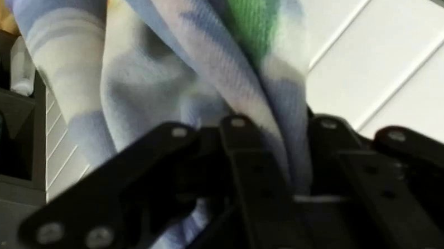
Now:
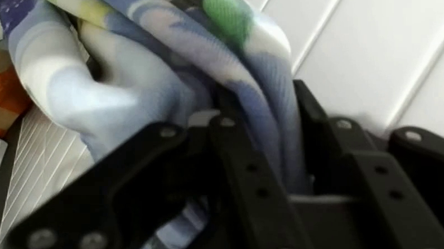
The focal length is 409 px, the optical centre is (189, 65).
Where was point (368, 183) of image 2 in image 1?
on the gripper
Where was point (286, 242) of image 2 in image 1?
on the gripper
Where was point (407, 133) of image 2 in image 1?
on the gripper
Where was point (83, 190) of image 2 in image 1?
on the gripper
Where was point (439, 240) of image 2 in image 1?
on the gripper
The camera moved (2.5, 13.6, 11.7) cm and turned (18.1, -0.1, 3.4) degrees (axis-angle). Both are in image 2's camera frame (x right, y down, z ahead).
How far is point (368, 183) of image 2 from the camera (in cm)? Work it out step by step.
In image 1: it moves with the camera, so can't triangulate
Estimated depth ≈ 9.2 cm
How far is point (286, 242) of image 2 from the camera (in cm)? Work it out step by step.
In image 1: it moves with the camera, so can't triangulate
Estimated depth ≈ 7.2 cm
